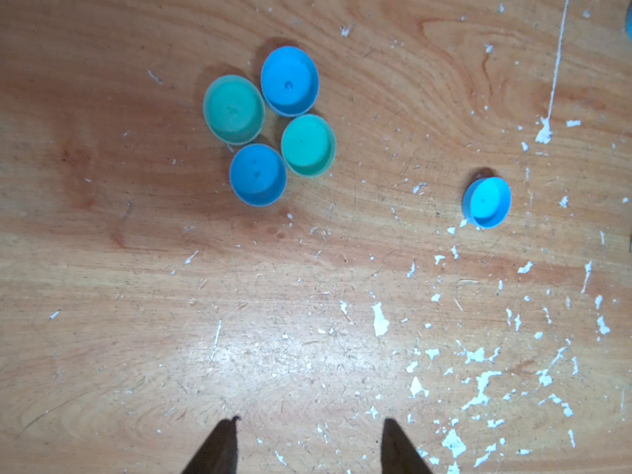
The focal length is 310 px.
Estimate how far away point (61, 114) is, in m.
0.129
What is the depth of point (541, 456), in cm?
24.0
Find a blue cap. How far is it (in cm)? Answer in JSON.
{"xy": [289, 75], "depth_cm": 14.3}
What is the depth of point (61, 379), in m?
0.152
